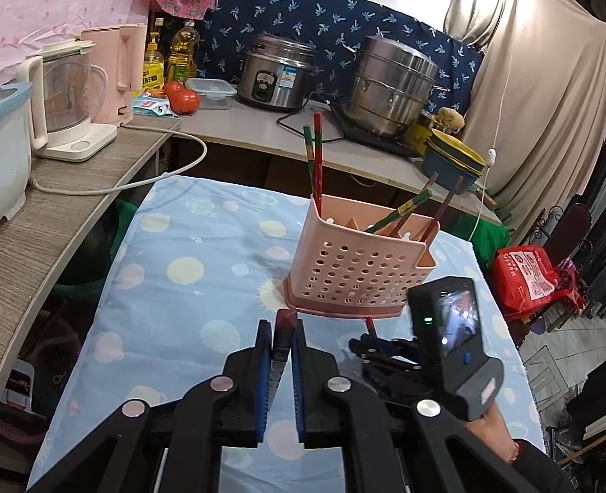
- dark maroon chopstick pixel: (283,342)
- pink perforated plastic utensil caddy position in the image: (358,267)
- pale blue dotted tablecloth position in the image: (186,305)
